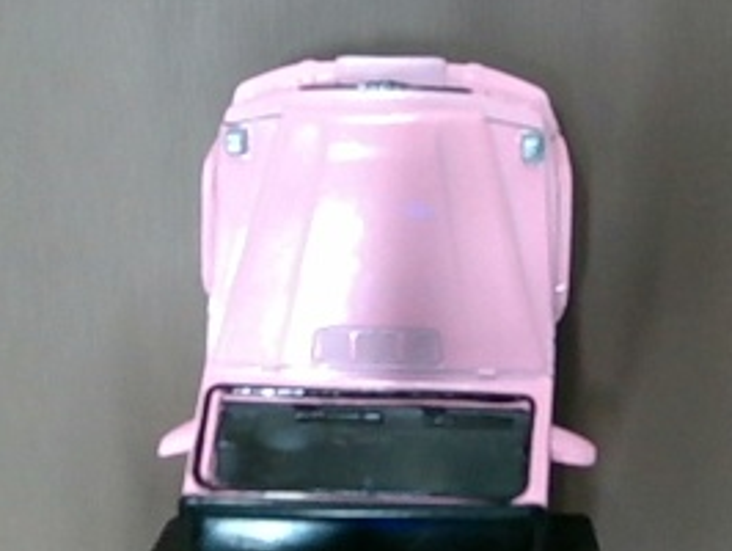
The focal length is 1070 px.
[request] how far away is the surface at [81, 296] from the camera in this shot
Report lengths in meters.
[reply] 0.170 meters
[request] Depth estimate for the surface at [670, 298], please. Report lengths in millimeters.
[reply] 161 millimeters
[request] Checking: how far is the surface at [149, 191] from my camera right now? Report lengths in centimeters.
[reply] 16.5 centimeters
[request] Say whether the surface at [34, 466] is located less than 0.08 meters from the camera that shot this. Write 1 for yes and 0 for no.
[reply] 0
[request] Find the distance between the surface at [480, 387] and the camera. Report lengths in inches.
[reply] 5.3 inches
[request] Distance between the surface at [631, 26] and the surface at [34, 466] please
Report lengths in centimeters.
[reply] 11.6 centimeters
